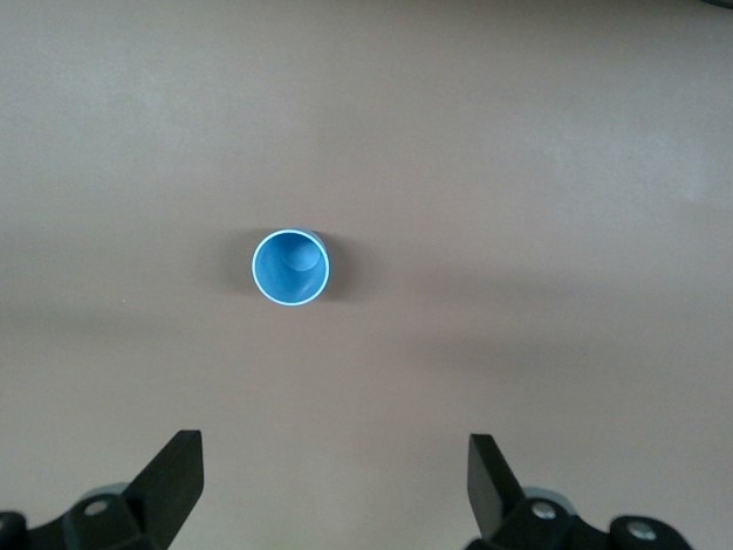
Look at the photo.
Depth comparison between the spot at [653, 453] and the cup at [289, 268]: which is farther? the spot at [653, 453]
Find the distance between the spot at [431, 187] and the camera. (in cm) 55.2 centimeters
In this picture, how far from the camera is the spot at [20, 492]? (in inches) 24.2 inches
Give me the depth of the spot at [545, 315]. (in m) 0.591 meters
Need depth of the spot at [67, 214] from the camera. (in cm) 54.0 centimeters
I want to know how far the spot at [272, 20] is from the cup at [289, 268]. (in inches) 11.1 inches
